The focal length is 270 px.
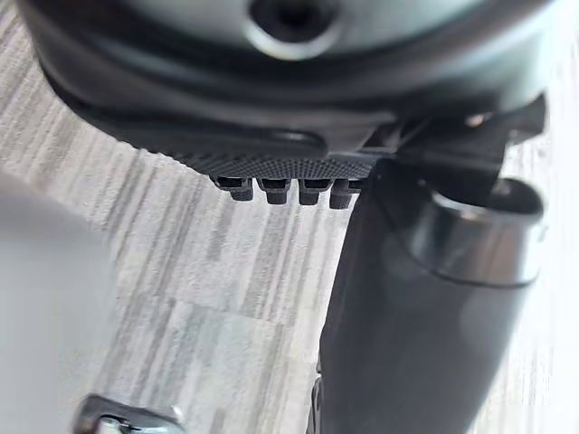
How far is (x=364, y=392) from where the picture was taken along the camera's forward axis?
0.217ft

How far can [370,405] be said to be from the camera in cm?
6.6

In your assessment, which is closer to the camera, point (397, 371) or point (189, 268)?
point (397, 371)

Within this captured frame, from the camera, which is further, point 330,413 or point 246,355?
point 246,355

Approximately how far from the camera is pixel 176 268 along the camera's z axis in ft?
1.988

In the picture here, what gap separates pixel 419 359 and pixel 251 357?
1.978ft

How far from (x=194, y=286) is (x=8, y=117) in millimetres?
591

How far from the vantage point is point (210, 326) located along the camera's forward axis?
593 mm

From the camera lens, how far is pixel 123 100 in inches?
1.94

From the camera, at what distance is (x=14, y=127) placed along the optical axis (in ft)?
1.989

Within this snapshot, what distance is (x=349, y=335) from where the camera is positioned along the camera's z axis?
66mm

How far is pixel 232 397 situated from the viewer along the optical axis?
1.892 ft

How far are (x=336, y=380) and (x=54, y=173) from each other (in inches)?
31.10

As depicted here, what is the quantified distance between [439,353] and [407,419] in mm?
20

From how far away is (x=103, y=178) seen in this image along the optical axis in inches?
24.35

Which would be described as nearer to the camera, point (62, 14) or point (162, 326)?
point (62, 14)

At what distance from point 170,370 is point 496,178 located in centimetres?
67.4

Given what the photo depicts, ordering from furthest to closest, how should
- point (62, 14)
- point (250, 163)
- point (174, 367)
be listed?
point (174, 367) > point (250, 163) > point (62, 14)

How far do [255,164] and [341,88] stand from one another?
0.117 ft

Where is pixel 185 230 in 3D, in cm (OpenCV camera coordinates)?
(-26.8, -0.4, 62.4)

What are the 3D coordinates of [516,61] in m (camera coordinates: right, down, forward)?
(0.036, -0.028, 0.044)

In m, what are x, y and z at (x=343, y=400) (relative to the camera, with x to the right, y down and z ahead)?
(0.011, 0.045, 0.071)

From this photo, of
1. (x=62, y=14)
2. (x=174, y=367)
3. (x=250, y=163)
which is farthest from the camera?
(x=174, y=367)
